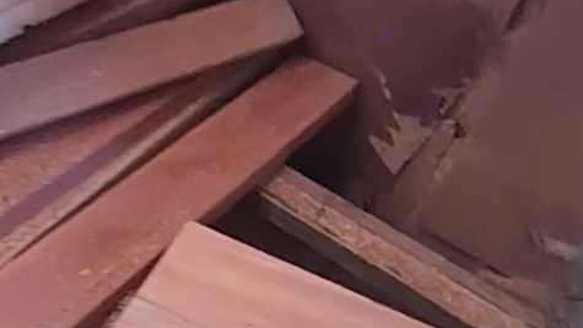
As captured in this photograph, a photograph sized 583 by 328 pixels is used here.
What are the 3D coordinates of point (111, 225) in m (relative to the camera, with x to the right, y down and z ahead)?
(-0.208, 0.071, 0.770)

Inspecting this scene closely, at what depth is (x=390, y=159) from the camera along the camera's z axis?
3.742ft

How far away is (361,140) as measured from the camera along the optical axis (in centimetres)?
113.4

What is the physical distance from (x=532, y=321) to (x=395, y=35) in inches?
16.64

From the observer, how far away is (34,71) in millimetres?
789

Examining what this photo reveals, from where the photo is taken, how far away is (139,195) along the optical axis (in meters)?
0.817

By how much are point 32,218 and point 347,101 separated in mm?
494

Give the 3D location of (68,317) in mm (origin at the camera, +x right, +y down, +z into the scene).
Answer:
(-227, 157, 667)

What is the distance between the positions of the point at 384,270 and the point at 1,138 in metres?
0.492

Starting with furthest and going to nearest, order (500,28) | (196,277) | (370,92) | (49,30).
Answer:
(370,92)
(500,28)
(49,30)
(196,277)

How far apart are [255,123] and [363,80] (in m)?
0.206

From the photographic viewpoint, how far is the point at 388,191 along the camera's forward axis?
1.176 meters

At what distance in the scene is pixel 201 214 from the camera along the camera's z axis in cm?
81.2

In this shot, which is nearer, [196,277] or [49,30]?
[196,277]

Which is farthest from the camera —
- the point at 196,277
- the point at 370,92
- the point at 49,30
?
the point at 370,92

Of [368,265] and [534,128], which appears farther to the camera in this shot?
[534,128]

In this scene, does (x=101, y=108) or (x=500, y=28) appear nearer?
(x=101, y=108)

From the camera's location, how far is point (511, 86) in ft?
3.257

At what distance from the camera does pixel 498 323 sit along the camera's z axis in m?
0.854

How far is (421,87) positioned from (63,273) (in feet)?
1.942

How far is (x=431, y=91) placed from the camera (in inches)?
41.04

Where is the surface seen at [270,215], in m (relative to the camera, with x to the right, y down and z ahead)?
(-0.028, 0.068, 0.901)

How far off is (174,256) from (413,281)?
0.318 meters
